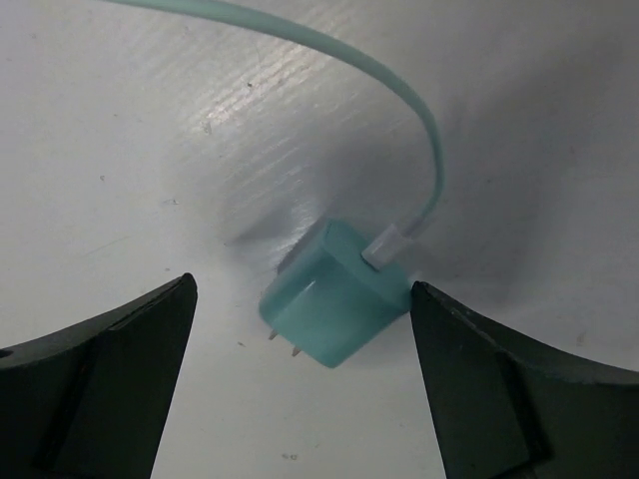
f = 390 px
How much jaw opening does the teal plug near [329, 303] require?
Approx. 0.040 m.

